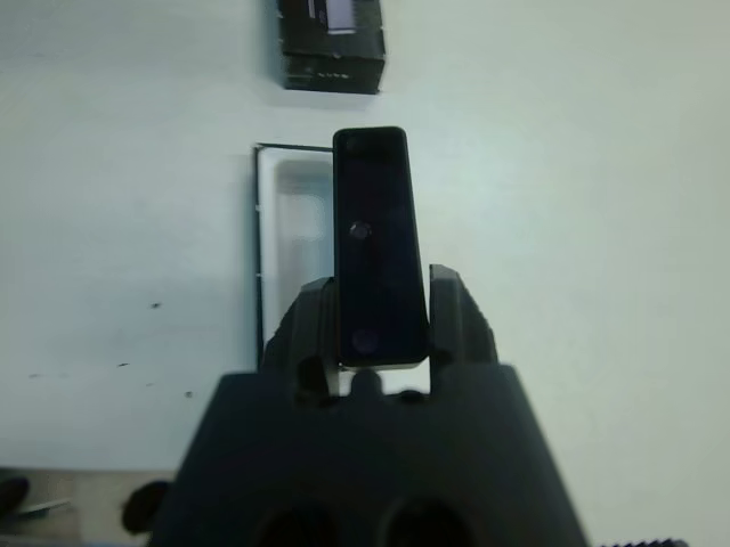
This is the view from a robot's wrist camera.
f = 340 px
Q1. distance from camera to the point at x=520, y=344? A rough figure will do. Answer in a sentence.
A1. Looking through the camera, the point at x=520, y=344 is about 20 cm away.

Q2. Which is at less depth: the point at x=21, y=272 or the point at x=627, y=356? Answer in a sentence.
A2. Of the two, the point at x=21, y=272 and the point at x=627, y=356, the one nearest the camera is the point at x=21, y=272.

Q3. Can you tell how far the point at x=619, y=209 is from the camera? A rough figure will do. Tell me briefly.
A3. The point at x=619, y=209 is at a depth of 23 cm.

Q4. what is distance of the point at x=149, y=288 to the camera
A rough figure will do. Answer in a sentence.
A4. In camera coordinates, the point at x=149, y=288 has a depth of 16 cm.

